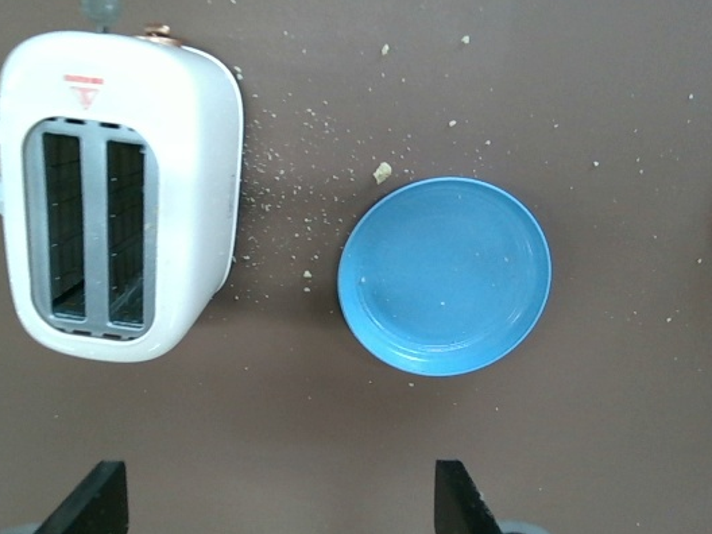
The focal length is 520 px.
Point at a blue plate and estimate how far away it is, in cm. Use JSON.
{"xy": [444, 269], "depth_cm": 50.4}
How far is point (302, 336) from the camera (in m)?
0.541
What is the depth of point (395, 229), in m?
0.492
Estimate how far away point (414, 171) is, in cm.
48.1
